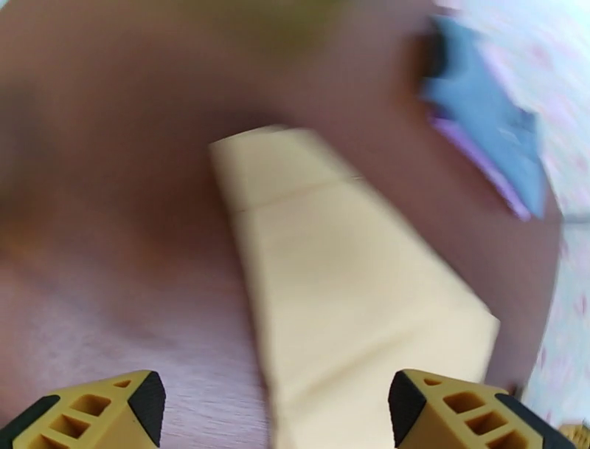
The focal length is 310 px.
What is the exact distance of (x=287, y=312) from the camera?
205mm

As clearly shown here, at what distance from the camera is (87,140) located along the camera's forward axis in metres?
0.150

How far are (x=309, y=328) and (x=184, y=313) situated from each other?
0.288 feet

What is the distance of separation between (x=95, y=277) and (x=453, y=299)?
1.053 feet

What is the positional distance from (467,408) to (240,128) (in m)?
0.189

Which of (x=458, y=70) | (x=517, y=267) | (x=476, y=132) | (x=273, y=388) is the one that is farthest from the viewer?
(x=517, y=267)

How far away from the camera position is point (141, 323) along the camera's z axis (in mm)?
166

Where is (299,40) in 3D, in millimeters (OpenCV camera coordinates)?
(15, -150, 208)

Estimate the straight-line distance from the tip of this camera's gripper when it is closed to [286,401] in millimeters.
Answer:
139

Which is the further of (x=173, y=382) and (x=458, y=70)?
(x=458, y=70)

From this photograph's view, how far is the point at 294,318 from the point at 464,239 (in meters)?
0.216

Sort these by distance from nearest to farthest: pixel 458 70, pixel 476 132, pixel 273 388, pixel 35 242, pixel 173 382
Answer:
pixel 35 242
pixel 173 382
pixel 273 388
pixel 458 70
pixel 476 132

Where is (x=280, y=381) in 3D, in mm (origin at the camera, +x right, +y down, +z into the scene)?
(0, 105, 204)

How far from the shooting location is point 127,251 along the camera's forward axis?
0.536ft

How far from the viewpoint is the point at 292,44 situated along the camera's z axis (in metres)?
0.205

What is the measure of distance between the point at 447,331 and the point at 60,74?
0.403 meters

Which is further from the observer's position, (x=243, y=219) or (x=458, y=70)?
(x=458, y=70)

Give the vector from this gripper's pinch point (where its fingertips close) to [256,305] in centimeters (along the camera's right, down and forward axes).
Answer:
(-1.8, -0.2, 10.7)

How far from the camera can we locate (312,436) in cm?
21.4

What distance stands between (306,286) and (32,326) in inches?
7.37

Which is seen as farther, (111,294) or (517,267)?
(517,267)

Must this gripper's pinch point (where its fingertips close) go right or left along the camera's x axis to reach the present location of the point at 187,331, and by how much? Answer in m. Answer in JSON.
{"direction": "left", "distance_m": 0.059}

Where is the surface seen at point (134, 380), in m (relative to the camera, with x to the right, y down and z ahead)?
(-0.045, 0.045, 0.079)

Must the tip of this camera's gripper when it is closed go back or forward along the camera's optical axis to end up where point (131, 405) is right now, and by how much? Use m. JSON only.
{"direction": "back", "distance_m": 0.023}

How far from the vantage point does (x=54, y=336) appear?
0.464 ft

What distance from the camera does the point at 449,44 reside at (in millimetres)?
250

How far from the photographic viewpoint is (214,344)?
18.5cm
